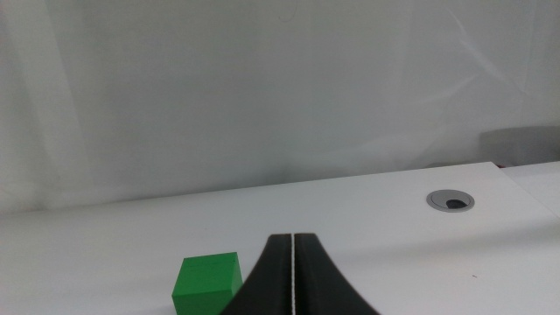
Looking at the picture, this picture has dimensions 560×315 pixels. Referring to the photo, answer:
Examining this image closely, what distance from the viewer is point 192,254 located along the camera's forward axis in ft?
1.513

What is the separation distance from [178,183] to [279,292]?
544 mm

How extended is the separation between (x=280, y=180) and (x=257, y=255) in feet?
0.640

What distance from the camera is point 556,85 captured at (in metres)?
0.614

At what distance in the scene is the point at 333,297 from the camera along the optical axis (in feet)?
0.263

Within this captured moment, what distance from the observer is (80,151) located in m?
0.574

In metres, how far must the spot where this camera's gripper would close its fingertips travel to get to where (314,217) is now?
0.389

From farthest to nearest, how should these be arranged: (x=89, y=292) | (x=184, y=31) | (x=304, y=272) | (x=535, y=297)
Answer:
(x=184, y=31) > (x=89, y=292) > (x=535, y=297) > (x=304, y=272)

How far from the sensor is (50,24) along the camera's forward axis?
0.503 m

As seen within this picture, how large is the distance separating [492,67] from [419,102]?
117 mm

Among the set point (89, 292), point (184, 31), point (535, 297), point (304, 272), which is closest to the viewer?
point (304, 272)

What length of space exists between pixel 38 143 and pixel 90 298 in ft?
0.882

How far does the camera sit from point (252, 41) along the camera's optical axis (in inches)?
21.04

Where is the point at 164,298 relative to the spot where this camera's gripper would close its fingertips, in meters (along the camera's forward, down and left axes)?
(0.278, 0.107, 0.117)

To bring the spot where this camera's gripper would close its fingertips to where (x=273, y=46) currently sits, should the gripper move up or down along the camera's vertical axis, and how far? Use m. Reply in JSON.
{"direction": "up", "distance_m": 0.186}

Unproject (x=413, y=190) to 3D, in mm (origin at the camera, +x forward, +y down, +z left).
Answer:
(540, 42, -190)

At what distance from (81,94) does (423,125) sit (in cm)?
50.0

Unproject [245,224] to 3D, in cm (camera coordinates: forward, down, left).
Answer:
(50.7, 8.3, 3.7)

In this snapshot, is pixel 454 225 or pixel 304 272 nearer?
pixel 304 272

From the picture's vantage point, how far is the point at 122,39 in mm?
519

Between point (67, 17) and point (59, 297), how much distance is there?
1.110 ft

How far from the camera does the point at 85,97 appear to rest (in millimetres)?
543

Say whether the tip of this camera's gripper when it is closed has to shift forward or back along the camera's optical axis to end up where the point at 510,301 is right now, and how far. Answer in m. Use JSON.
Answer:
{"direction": "forward", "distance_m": 0.222}

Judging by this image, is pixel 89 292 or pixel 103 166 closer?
pixel 89 292

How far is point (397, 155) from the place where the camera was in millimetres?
626

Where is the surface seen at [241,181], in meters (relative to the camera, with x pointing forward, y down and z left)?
(0.615, 0.034, 0.052)
